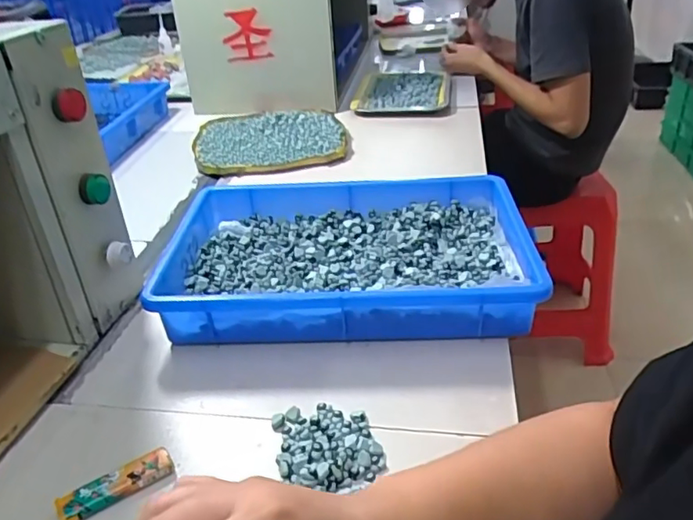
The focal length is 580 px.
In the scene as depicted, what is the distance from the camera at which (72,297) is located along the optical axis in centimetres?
53.5

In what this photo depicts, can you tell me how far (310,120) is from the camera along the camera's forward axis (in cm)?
109.5

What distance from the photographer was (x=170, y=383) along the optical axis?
51.5 centimetres

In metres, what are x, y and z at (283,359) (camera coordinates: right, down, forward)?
(-0.058, 0.092, 0.536)

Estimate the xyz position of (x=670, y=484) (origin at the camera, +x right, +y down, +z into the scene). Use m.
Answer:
(0.127, 0.088, 0.227)

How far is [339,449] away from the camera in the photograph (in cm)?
43.4

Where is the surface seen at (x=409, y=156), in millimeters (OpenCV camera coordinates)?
(132, -218, 1217)

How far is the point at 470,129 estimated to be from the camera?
1.162m

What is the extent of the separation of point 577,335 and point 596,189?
1.316 ft

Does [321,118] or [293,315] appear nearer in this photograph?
[293,315]

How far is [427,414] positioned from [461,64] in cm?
105.9

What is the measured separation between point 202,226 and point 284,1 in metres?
0.563

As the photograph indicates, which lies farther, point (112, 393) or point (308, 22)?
point (308, 22)

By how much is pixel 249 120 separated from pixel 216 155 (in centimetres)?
18.4

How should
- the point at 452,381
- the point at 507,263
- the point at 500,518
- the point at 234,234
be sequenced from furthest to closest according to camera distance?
the point at 234,234
the point at 507,263
the point at 452,381
the point at 500,518

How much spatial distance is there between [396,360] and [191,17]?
2.862 ft

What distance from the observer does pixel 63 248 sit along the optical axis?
51.6 cm

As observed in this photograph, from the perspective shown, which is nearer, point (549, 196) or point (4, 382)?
point (4, 382)

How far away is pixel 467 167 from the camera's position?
125.7 cm

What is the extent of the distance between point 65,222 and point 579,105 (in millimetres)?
993

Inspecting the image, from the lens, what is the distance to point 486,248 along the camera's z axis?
62.9cm

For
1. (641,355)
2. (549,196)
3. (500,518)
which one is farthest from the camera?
(641,355)

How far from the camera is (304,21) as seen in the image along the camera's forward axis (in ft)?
3.548
